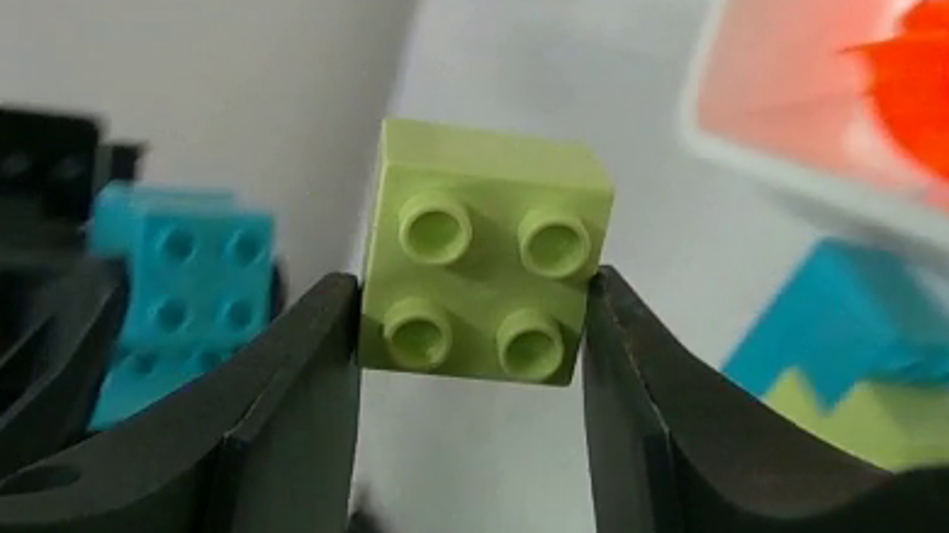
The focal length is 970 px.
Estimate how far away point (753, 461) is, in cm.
7.5
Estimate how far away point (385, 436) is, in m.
0.58
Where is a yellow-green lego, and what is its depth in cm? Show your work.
Location: (480, 251)
Endpoints: (469, 379), (501, 133)
Span in pixels = sqrt((501 - 469)^2 + (379 - 133)^2) = 248 px
Physical span: about 3.6 cm
Distance from the camera = focal length * physical span / span in pixels = 970 * 3.6 / 248 = 14.1 cm
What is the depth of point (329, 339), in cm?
11.5
